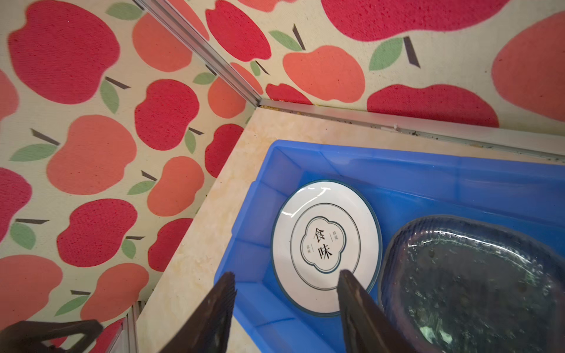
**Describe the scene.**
A blue plastic bin sits on a light beige surface, holding a round white plate with a dark emblem and a dark, glossy oval dish. Behind it are panels patterned with red and orange apples and green leaves. Dark gripper fingers reach in from the bottom edge.

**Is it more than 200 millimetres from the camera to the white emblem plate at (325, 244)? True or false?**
True

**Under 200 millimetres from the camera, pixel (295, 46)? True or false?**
False

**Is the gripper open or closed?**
The gripper is open, with its dark fingers spread apart.

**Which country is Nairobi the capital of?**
Kenya

